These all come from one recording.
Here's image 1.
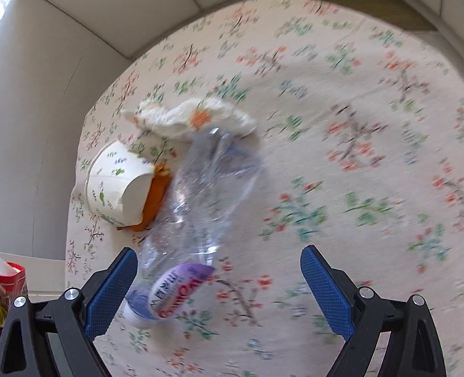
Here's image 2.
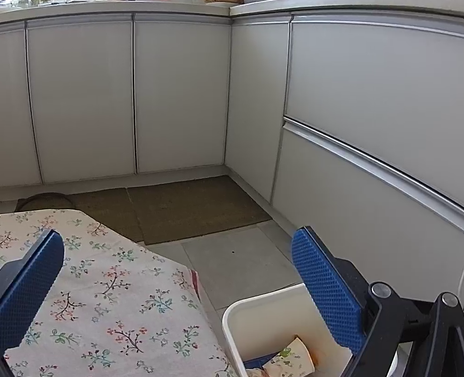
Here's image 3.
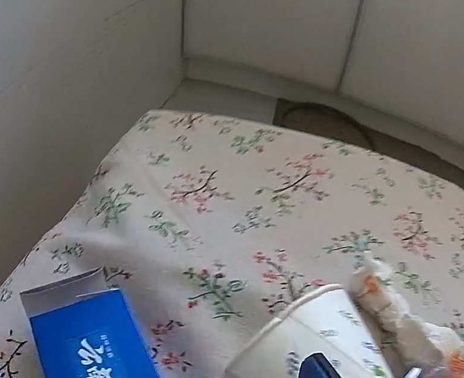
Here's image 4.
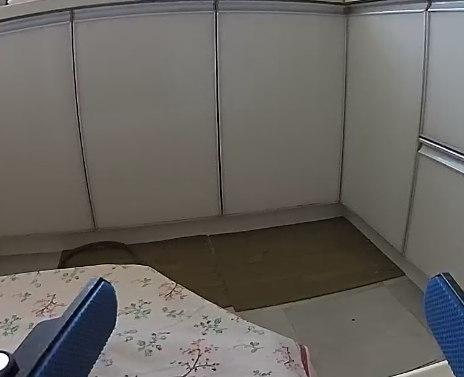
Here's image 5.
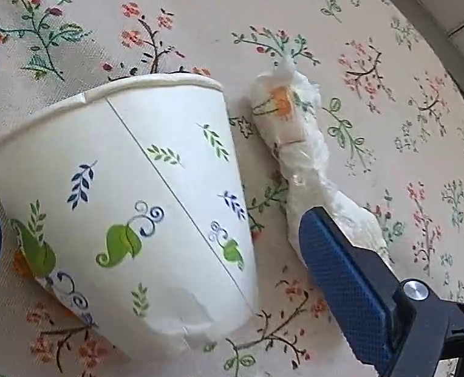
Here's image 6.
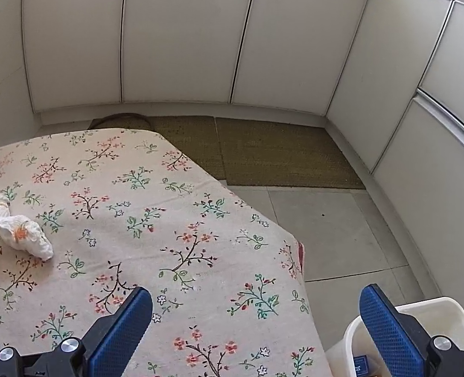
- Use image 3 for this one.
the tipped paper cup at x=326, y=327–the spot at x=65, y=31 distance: 45.5 cm.
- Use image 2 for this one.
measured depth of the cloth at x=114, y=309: 36.5 cm.
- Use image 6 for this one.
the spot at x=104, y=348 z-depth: 6.4 cm.
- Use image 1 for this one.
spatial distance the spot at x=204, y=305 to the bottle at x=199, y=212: 8.1 cm.
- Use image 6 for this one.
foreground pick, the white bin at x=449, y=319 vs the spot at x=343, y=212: The white bin at x=449, y=319.
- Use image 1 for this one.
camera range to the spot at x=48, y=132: 38.3 cm.
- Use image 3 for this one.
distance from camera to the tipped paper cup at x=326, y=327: 18.1 cm.
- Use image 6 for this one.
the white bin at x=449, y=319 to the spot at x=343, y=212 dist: 50.7 cm.
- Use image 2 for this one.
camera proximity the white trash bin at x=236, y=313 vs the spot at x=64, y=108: The white trash bin at x=236, y=313.
